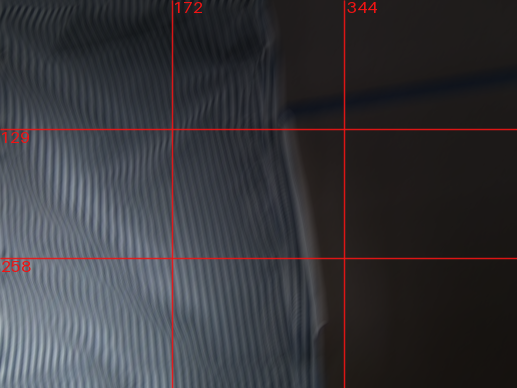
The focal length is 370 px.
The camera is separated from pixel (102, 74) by 30.0 centimetres.
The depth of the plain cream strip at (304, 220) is 27.2 centimetres.
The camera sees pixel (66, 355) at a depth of 28.8 centimetres.
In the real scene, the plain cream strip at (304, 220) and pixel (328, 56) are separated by 12.6 centimetres, point to point.
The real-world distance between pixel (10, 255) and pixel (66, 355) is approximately 9.4 centimetres.
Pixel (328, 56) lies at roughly 28.4 centimetres from the camera.
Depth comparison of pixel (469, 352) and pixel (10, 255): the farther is pixel (10, 255).
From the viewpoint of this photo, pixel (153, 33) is 28.8 centimetres away.
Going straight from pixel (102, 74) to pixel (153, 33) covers 5.4 centimetres.
